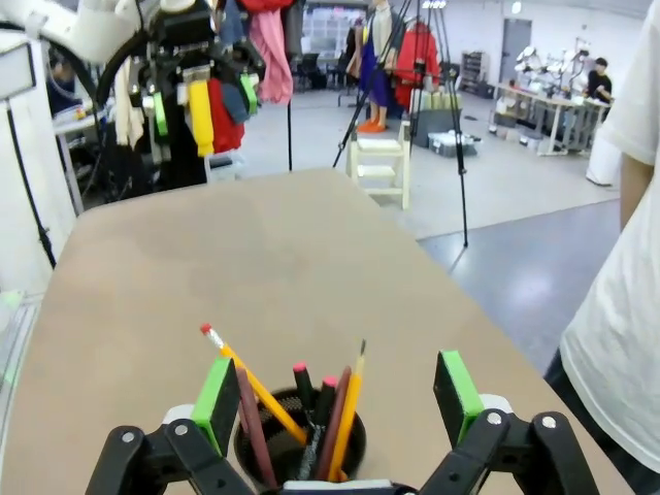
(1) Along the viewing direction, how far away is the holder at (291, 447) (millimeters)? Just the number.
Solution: 262
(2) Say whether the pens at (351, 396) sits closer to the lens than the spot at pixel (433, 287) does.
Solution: yes
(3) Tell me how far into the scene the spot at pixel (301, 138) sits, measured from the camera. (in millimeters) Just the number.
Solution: 4108
